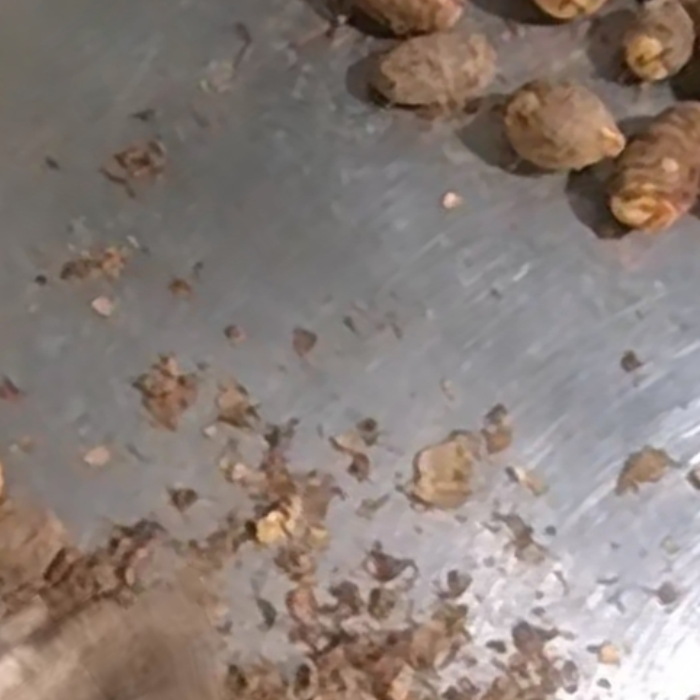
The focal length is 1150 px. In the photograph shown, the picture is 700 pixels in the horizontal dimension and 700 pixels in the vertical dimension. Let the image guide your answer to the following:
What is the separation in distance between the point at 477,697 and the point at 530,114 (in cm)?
28.5

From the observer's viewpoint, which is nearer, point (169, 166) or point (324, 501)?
point (324, 501)

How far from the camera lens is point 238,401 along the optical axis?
0.56 metres

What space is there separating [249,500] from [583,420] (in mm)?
168

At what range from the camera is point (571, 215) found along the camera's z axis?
60.8cm

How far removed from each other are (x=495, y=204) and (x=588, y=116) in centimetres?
6.5

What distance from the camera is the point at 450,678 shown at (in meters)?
0.53

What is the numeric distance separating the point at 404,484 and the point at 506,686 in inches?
4.01

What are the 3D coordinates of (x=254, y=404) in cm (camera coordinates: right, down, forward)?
(-4.7, 2.7, 56.5)

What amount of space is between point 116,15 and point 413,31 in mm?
168

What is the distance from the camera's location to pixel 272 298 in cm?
58.3

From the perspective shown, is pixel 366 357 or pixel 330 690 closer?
pixel 330 690

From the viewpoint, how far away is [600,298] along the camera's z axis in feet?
1.94

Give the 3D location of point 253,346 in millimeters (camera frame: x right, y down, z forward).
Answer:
(-49, -2, 575)

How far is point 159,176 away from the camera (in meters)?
0.61

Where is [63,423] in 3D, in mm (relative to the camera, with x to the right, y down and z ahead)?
(-140, 36, 557)

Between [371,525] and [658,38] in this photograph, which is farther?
[658,38]

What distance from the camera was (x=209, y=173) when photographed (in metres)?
0.61

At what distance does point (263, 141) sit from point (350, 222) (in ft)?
0.22

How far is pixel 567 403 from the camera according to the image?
1.880 feet

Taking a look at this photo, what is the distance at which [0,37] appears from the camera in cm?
63.1
